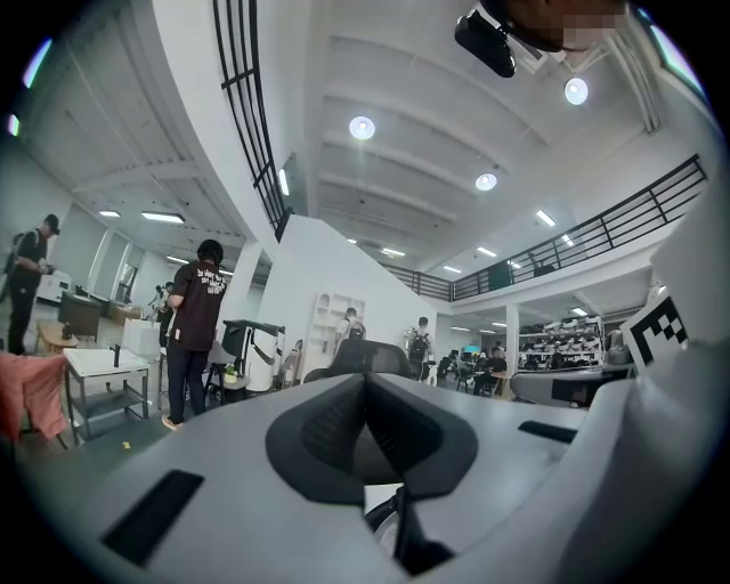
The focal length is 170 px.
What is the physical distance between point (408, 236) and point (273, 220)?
17.478 ft

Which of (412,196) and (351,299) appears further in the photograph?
(412,196)

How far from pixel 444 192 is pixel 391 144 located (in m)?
2.388

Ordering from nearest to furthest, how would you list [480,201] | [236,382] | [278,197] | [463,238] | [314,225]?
[236,382]
[278,197]
[314,225]
[480,201]
[463,238]

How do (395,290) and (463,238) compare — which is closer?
(395,290)

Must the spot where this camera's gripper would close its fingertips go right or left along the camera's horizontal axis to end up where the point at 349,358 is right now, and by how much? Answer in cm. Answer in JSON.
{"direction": "left", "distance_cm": 6.4}

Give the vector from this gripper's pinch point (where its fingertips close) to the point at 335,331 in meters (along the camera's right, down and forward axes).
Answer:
(-0.543, 0.833, 3.184)

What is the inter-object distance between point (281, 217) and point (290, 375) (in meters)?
3.612

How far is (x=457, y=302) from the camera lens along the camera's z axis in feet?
17.128

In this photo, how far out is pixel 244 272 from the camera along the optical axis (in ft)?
8.207

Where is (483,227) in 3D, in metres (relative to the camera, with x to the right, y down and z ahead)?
(4.081, -2.003, 5.023)

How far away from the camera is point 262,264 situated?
3.830m

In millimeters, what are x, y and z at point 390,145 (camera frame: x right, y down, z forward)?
(784, -4027, 4088)

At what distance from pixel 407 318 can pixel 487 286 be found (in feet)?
9.220

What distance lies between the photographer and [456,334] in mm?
5118

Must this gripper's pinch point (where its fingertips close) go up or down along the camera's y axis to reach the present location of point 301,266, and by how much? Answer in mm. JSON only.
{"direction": "up", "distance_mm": 486}

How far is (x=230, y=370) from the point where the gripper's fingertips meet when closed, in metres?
2.018

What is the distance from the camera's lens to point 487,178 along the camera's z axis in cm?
330.1

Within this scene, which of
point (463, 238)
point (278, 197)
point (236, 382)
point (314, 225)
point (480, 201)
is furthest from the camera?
point (463, 238)

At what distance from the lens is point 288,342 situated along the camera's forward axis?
307.2 cm

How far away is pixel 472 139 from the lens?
10.290ft

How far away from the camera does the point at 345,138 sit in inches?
159.15

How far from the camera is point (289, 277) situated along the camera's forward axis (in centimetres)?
348.2

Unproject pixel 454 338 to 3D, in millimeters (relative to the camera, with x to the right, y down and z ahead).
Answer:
(2955, 1686, 5079)

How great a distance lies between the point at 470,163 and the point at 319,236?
4815 mm

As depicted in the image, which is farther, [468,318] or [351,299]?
[468,318]

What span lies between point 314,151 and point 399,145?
7.931ft
